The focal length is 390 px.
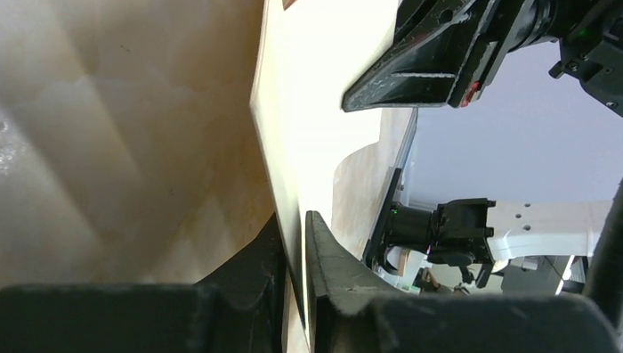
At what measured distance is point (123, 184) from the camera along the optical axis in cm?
9.7

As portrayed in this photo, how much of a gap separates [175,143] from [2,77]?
0.166ft

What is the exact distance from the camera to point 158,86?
4.05 inches

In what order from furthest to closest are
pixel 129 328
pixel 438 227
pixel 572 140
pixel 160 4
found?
pixel 572 140 → pixel 438 227 → pixel 160 4 → pixel 129 328

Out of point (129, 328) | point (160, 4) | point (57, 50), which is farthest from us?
point (160, 4)

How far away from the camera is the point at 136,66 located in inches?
3.69

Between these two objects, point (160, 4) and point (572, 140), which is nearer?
point (160, 4)

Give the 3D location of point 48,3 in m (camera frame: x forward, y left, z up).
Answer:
(0.071, 0.051, 0.033)

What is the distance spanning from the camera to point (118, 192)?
9.6 centimetres

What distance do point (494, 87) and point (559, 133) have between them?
151 mm

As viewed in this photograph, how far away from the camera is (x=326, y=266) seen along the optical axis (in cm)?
8.9

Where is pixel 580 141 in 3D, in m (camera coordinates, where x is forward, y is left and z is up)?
(0.726, -0.499, 0.066)

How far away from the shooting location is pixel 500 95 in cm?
72.4

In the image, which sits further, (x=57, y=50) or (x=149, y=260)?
(x=149, y=260)

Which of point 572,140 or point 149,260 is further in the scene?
point 572,140

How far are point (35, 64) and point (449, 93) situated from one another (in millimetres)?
248

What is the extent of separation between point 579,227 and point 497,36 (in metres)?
0.312

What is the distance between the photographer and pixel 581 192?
0.790 m

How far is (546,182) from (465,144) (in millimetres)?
177

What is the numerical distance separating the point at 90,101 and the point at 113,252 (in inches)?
1.56

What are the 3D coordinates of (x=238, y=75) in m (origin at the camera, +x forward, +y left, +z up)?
(0.140, 0.027, 0.037)

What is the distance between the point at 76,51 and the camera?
78mm

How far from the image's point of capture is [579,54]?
283 millimetres
